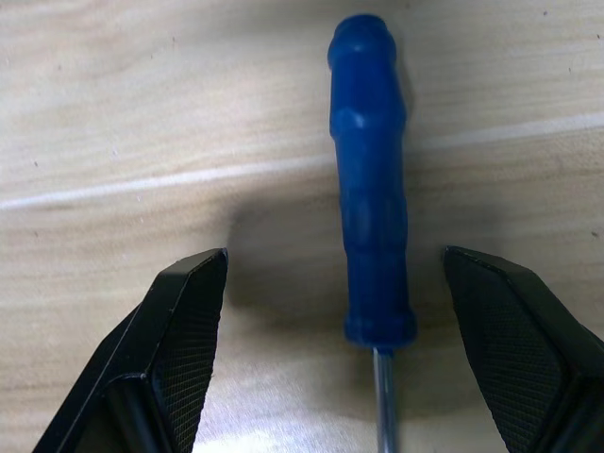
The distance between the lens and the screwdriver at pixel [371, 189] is 9.6 centimeters.
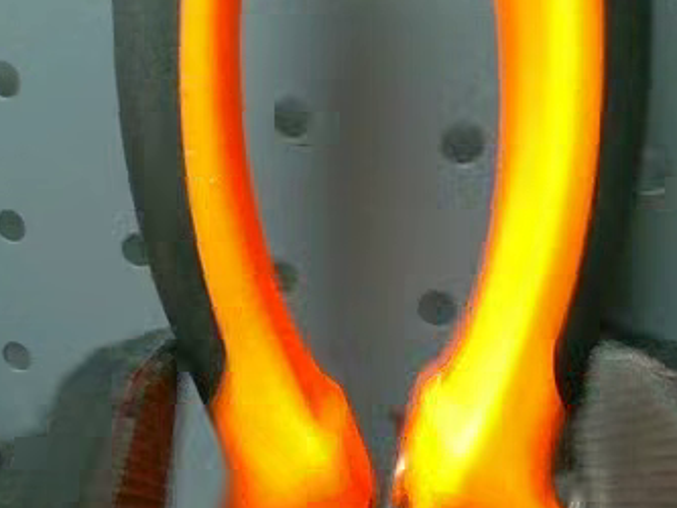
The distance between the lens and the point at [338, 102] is 11.7 centimeters.
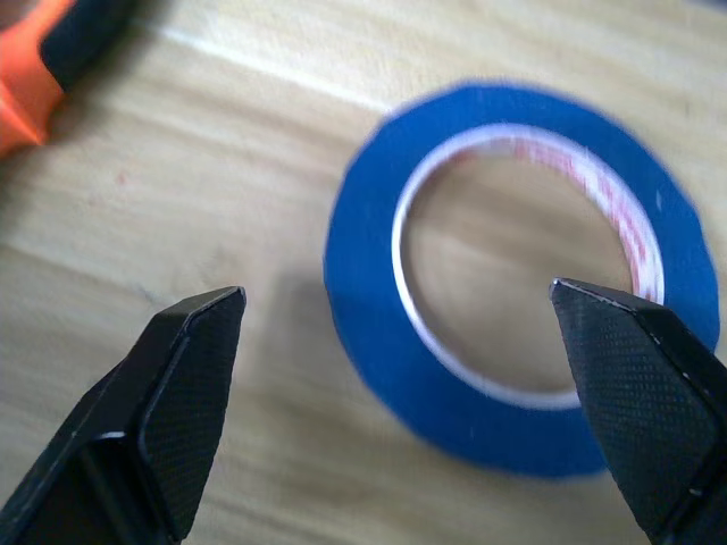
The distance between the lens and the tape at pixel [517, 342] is 12.1 centimeters.
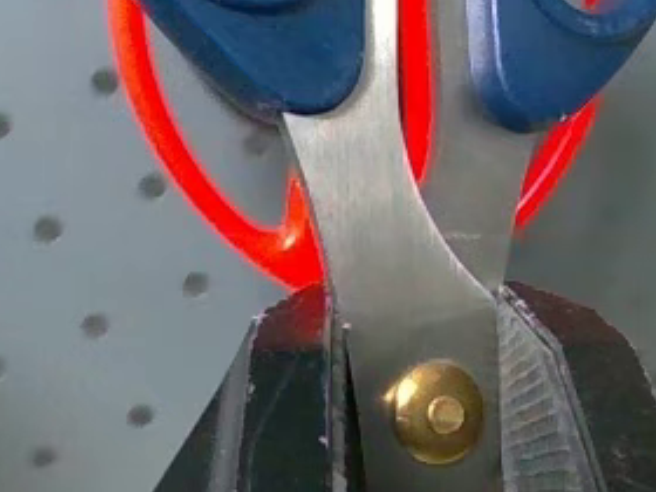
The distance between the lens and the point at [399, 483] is 9.3 centimeters.
